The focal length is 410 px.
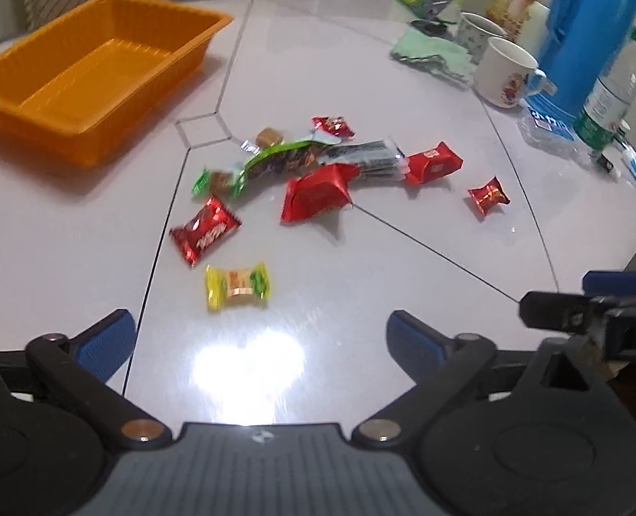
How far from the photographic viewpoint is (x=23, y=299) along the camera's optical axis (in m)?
0.251

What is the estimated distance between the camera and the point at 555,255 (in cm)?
39.5

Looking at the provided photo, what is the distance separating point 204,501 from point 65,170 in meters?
0.375

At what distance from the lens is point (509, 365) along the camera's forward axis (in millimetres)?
89

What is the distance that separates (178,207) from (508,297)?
1.016 feet

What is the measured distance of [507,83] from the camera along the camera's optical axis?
50.0 cm

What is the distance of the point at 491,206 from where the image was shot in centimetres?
39.9

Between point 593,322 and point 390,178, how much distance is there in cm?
26.6

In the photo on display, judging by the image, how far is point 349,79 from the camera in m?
0.499

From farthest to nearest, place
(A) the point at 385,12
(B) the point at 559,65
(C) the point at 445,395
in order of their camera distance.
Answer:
1. (A) the point at 385,12
2. (B) the point at 559,65
3. (C) the point at 445,395

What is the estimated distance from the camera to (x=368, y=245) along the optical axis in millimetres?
350

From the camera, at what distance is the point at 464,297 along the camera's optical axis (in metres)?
0.340

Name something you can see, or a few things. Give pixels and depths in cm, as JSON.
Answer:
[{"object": "yellow candy", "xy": [238, 286], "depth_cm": 28.9}, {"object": "orange tray", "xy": [93, 73], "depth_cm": 41.0}, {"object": "round table", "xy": [0, 225], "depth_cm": 27.7}]

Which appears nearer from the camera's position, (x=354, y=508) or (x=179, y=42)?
(x=354, y=508)

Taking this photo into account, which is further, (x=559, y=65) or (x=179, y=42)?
(x=559, y=65)

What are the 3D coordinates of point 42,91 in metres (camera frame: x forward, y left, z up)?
(0.377, 0.331, 0.198)

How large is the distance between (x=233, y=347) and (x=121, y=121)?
0.239 m

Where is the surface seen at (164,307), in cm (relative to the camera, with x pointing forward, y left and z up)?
(28.0, 11.0, -3.7)
